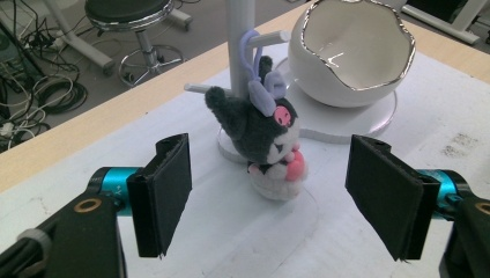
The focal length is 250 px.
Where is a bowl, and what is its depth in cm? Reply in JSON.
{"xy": [351, 50], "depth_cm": 32.7}
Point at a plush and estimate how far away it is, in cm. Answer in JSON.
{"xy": [259, 121], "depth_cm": 19.4}
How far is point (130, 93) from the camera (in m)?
0.379
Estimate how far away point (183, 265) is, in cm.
21.9
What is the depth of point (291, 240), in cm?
23.2
